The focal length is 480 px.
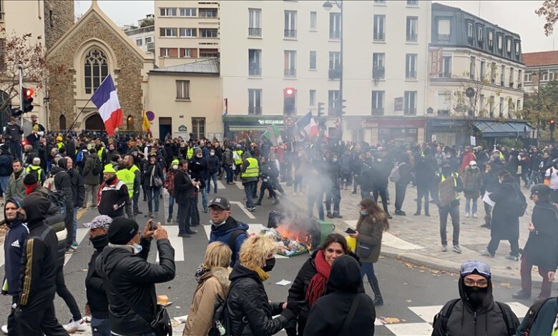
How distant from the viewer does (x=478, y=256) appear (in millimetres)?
8930

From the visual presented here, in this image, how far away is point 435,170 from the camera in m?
13.3

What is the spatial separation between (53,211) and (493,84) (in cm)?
3331

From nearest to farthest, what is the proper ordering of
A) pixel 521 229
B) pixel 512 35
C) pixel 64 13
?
pixel 521 229
pixel 512 35
pixel 64 13

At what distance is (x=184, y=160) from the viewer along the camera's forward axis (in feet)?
36.5

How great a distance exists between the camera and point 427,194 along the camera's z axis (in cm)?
1309

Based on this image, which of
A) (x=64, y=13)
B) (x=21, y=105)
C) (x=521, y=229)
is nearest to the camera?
(x=521, y=229)

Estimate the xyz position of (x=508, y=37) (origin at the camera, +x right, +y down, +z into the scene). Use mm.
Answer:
(13497, -7661, 27922)

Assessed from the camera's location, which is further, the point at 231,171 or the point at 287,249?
the point at 231,171

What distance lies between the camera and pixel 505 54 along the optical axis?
31297 mm

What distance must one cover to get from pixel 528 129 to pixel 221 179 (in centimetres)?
3409

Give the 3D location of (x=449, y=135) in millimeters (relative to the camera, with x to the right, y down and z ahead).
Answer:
(14119, -2694, 39375)

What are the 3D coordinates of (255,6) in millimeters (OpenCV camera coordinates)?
(-1782, -12047, 35375)

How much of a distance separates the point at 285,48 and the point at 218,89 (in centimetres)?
611

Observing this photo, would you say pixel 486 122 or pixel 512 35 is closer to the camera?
pixel 512 35

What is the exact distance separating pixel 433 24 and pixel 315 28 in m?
14.8

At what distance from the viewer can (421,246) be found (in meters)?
9.66

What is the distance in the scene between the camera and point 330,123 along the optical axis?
124 feet

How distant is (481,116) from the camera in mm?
35438

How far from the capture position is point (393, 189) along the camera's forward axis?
17984mm

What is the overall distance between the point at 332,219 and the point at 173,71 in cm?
2580

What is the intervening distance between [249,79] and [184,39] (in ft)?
77.3

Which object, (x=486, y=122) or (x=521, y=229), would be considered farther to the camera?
(x=486, y=122)
